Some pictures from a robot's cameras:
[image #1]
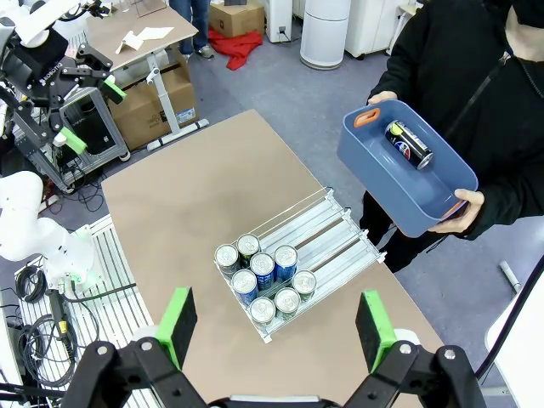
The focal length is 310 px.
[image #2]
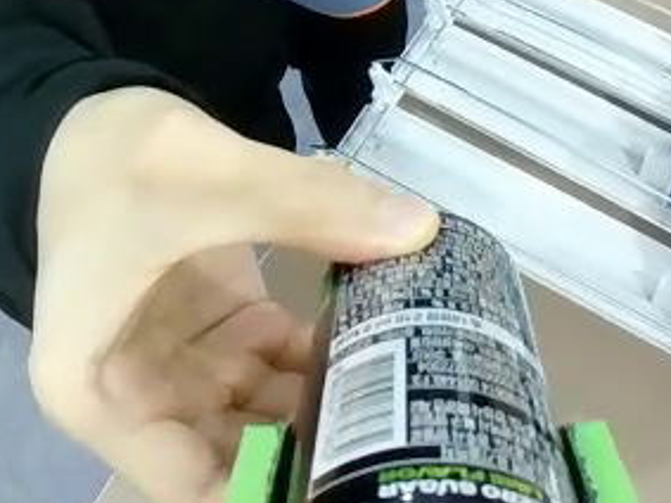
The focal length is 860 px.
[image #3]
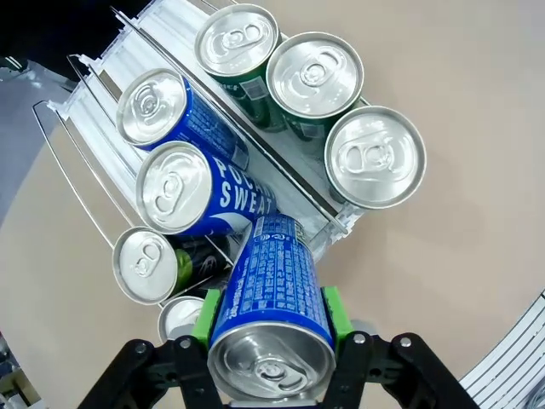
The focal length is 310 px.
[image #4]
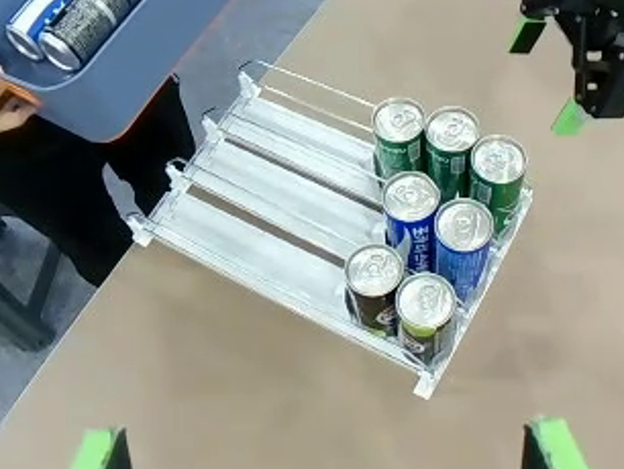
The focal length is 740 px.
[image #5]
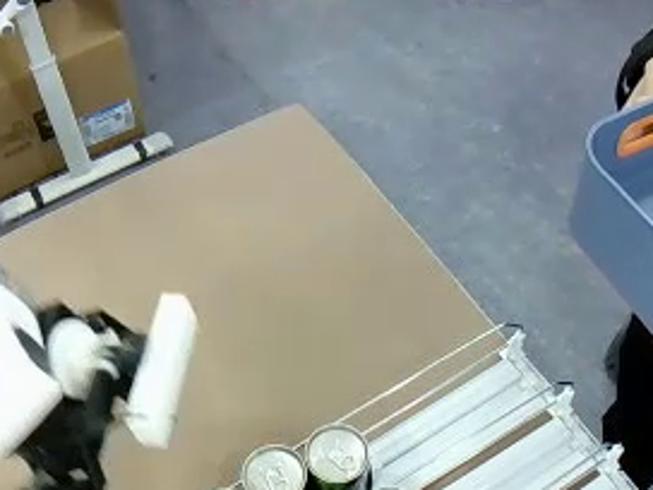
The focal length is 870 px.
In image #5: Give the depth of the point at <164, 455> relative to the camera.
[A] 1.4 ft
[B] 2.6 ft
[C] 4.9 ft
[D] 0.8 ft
B

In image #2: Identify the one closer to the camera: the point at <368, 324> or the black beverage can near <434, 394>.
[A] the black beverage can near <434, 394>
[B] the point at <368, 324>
A

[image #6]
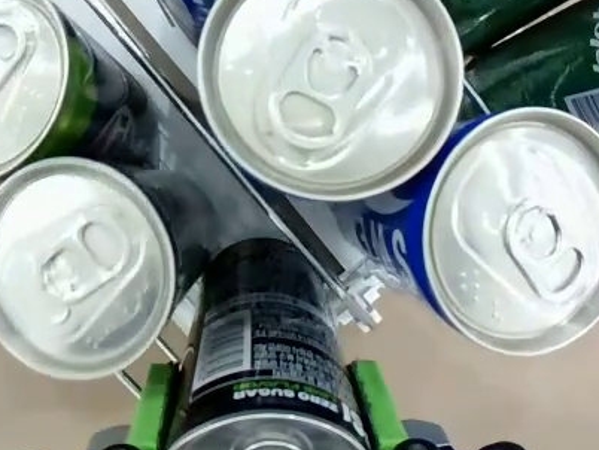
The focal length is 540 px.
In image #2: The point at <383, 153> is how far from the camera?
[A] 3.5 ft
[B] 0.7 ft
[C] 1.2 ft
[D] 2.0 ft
D

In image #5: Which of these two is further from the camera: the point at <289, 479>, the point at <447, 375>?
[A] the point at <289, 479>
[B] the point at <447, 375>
B

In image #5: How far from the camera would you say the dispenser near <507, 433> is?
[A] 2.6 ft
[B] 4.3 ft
A

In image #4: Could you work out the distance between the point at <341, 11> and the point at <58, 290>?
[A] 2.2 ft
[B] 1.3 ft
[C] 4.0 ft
C

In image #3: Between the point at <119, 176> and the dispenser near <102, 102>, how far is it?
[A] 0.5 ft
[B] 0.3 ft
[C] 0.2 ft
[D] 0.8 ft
B

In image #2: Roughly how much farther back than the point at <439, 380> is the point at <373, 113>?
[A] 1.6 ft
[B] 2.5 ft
A

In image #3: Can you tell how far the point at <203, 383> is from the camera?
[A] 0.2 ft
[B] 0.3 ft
B

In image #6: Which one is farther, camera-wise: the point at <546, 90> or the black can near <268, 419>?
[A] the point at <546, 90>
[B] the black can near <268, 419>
A

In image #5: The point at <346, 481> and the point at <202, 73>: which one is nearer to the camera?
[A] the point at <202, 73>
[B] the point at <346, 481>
B

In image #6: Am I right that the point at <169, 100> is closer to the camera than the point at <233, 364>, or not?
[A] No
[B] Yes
A

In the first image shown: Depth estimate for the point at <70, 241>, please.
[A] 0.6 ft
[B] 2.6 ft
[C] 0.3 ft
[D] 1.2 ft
B

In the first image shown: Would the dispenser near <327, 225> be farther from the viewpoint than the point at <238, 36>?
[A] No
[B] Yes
A

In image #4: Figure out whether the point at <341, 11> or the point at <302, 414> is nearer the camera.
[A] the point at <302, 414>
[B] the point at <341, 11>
A

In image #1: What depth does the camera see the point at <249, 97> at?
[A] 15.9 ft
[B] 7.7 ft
B

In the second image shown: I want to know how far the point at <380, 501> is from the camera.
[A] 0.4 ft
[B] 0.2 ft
A

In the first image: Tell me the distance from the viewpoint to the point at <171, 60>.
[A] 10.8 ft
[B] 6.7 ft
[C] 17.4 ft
B

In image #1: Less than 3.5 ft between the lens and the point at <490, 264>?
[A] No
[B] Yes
A

